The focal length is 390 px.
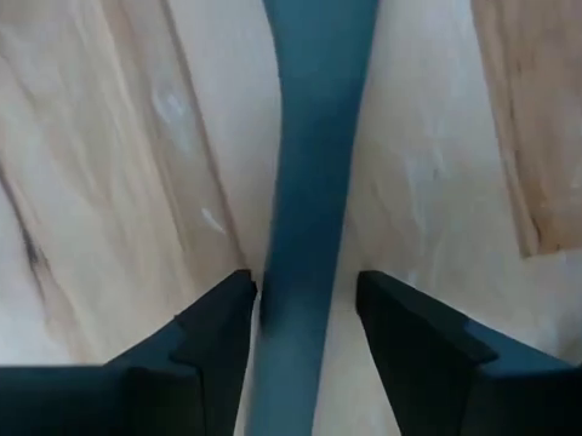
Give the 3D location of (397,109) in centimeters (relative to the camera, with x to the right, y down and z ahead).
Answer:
(2.3, -2.4, 8.7)

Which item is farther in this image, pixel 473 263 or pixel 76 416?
pixel 473 263

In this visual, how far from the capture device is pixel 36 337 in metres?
0.110

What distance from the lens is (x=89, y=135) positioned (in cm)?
9.3

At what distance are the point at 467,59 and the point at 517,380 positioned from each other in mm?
60

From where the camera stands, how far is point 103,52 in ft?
0.286

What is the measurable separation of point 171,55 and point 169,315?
0.065 meters

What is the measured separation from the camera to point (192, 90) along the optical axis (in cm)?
8.8

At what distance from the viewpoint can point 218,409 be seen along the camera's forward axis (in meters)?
0.065

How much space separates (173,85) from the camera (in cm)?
8.8

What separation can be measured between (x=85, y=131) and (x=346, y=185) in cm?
6.4

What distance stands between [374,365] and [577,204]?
61 mm

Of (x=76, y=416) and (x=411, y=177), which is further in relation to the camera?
(x=411, y=177)

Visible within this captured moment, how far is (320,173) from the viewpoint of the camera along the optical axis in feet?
0.310

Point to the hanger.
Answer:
(302,242)

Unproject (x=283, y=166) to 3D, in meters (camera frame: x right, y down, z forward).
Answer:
(-0.002, -0.012, 0.095)

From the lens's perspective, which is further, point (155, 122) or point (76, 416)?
point (155, 122)

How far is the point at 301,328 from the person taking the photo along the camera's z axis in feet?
0.345
